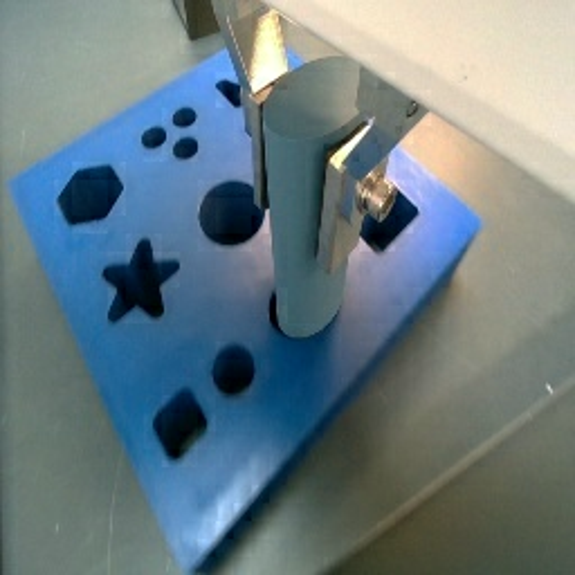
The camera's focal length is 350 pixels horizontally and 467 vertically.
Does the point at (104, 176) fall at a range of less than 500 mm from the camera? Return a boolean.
true
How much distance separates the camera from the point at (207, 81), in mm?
283 mm
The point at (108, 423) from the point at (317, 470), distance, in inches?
5.2 in
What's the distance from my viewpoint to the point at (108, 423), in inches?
8.7 in
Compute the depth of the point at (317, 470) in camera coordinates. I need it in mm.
211 mm
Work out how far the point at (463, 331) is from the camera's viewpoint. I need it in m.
0.249 m
